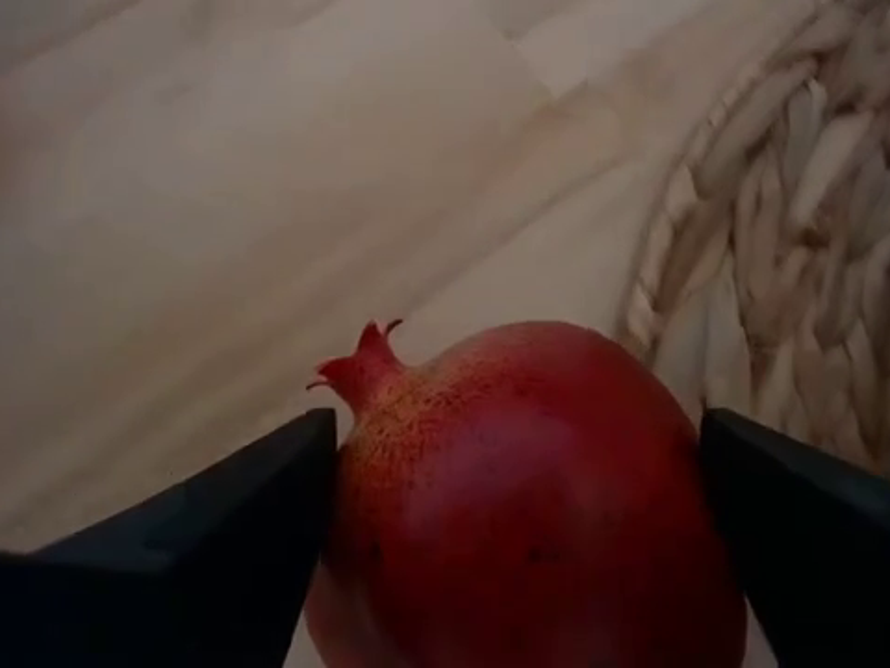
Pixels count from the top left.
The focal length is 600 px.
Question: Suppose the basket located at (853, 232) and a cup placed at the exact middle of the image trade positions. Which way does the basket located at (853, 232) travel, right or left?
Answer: left

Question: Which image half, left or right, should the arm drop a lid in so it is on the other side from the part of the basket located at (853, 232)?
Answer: left

